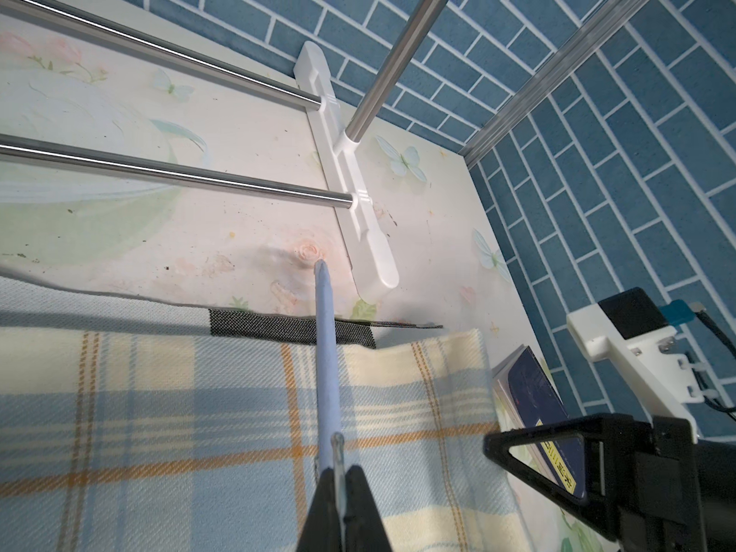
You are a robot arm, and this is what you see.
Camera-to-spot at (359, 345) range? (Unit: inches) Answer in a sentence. The distance between the lens and the spot at (359, 345) is 11.9 in.
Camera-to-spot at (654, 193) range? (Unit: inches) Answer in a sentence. The distance between the lens and the spot at (654, 193) is 20.4 in.
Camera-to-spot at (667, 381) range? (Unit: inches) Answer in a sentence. The distance between the lens and the spot at (667, 381) is 7.6 in.
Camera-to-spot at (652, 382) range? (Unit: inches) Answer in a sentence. The distance between the lens and the spot at (652, 382) is 7.6 in.
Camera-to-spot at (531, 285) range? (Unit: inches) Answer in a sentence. The distance between the lens and the spot at (531, 285) is 25.4 in.
